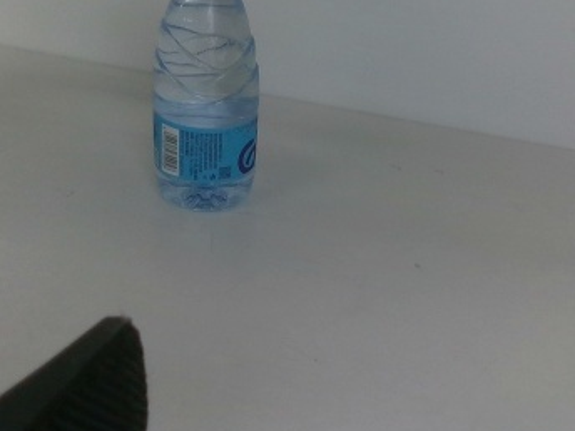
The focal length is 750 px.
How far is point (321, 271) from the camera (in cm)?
44.1
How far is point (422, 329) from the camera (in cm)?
40.4
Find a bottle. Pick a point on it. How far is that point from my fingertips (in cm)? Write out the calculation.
Where the fingertips would meet: pixel (378, 366), depth ~ 11.9 cm
Bottle: pixel (206, 87), depth ~ 44.1 cm
Forward = object depth - fingertip depth = 44.1 - 11.9 = 32.2 cm
Right of the fingertips ~ -8.2 cm
Down from the fingertips ~ -7.7 cm
Total distance = sqrt(forward**2 + right**2 + down**2) = sqrt(32.2**2 + (-8.2)**2 + (-7.7)**2) = 34.1 cm
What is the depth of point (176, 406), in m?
0.34
